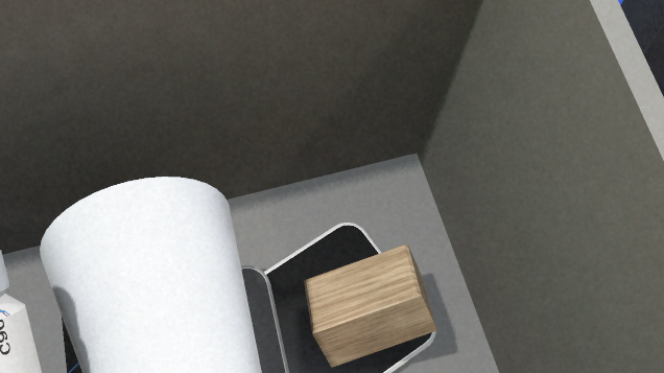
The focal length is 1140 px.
The real-world distance between the surface at 176,51 and the block at 369,305 is approximately 6 inches.
Relative to the camera, the block at 369,305 sits at a depth of 19 inches.
The picture puts the surface at 482,109 at a depth of 19 inches.
In terms of distance to the camera, between the surface at 95,356 and the surface at 161,161 the larger belongs to the surface at 161,161.
The camera is separated from the surface at 473,347 by 21 inches.
Measured from the camera, the surface at 61,326 sits behind the surface at 176,51 by 4 inches.
The picture puts the surface at 444,302 at a depth of 22 inches.
